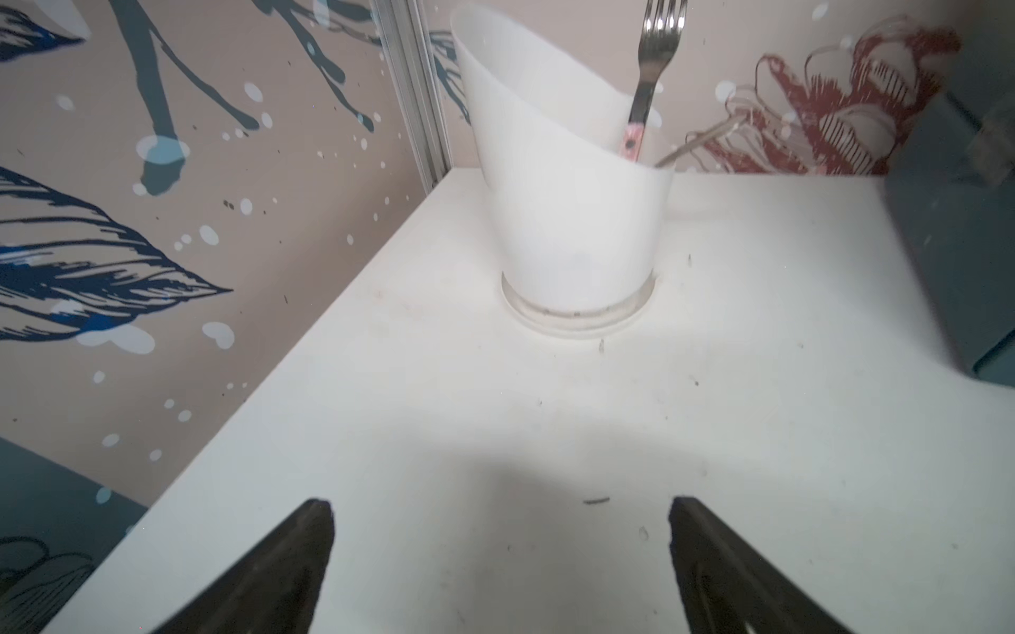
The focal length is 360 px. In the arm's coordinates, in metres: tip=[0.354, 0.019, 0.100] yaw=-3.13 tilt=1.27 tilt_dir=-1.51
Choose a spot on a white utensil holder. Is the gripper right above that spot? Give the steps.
White utensil holder: pixel (566, 208)
Spot straight below the gripper: (530, 589)
Error right in the image ≈ 0.034 m
Error up in the image ≈ 0.131 m
Image right, in the arm's axes = (cos(yaw), sin(yaw)) = (cos(-3.13), sin(-3.13)) = (-1.000, -0.012)
Image up, in the arm's axes = (-sin(yaw), cos(yaw)) = (0.012, -1.000)
Move = error right × image right + error up × image up = 0.034 × (-1.000, -0.012) + 0.131 × (0.012, -1.000) = (-0.032, -0.131) m
Target = tip + move = (0.354, 0.019) + (-0.032, -0.131) = (0.322, -0.112) m
Length of the move = √((-0.032)² + (-0.131)²) = 0.135 m
Lined up (within 0.02 m)? 0.135 ≥ 0.02, so no
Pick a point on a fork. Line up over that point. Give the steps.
Fork: pixel (653, 61)
Spot straight below the gripper: (530, 589)
Error right in the image ≈ 0.104 m
Error up in the image ≈ 0.239 m
Image right, in the arm's axes = (cos(yaw), sin(yaw)) = (cos(-3.13), sin(-3.13)) = (-1.000, -0.012)
Image up, in the arm's axes = (-sin(yaw), cos(yaw)) = (0.012, -1.000)
Move = error right × image right + error up × image up = 0.104 × (-1.000, -0.012) + 0.239 × (0.012, -1.000) = (-0.101, -0.240) m
Target = tip + move = (0.354, 0.019) + (-0.101, -0.240) = (0.253, -0.221) m
Length of the move = √((-0.101)² + (-0.240)²) = 0.260 m
Already lined up (within 0.02 m)? 0.260 ≥ 0.02, so no
